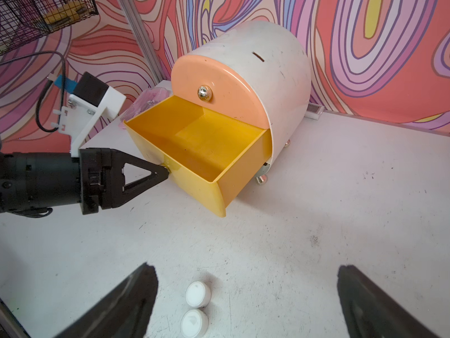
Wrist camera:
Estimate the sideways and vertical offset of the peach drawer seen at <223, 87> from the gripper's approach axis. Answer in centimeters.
left 4.5, up 6.2

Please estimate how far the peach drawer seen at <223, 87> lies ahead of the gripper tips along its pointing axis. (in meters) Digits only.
0.248

